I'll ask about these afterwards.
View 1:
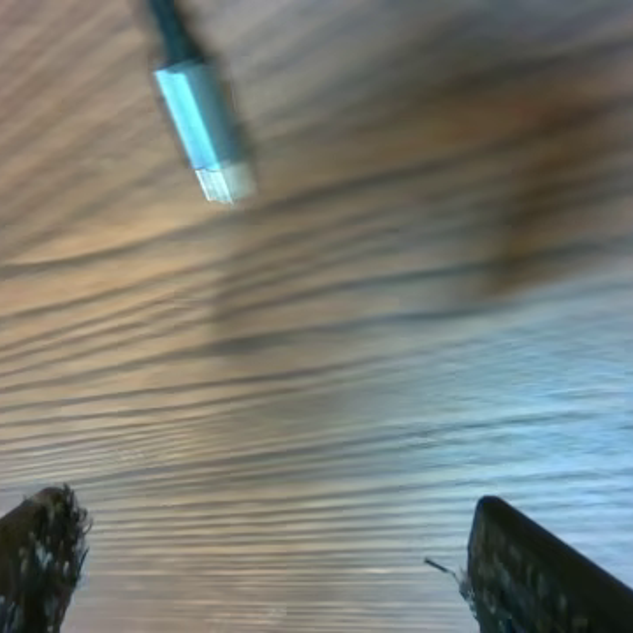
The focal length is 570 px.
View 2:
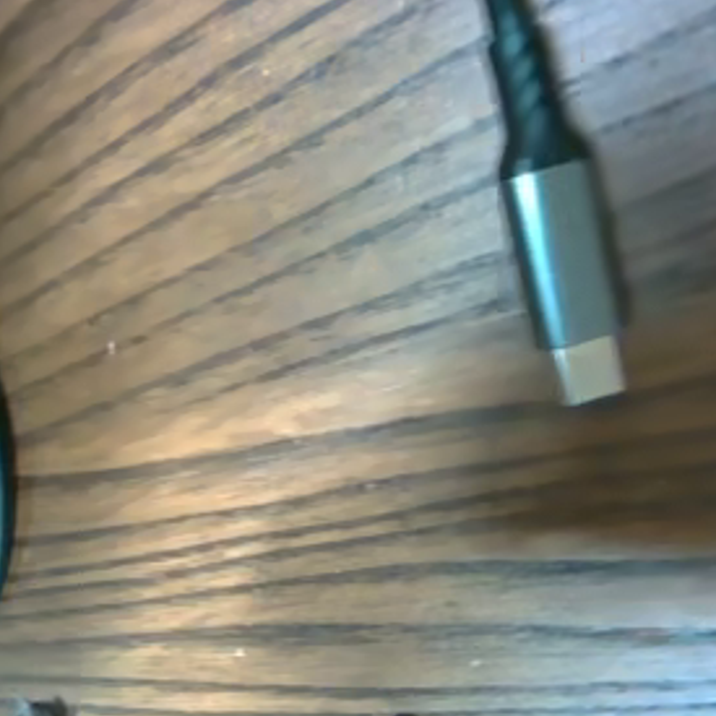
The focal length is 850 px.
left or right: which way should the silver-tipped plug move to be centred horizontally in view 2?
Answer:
Left
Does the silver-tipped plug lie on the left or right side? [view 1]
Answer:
Left
